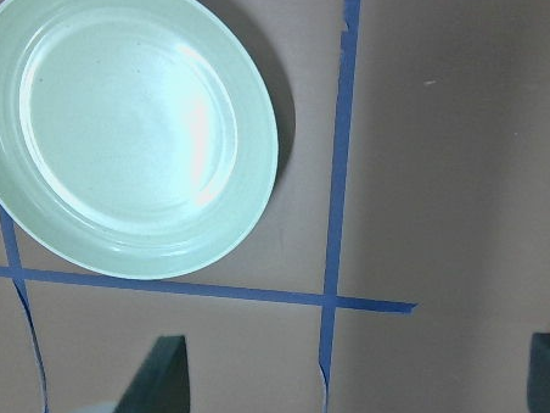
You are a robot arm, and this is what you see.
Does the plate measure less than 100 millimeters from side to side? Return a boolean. false
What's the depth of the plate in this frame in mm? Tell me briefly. The distance between the lens and the plate is 368 millimeters.
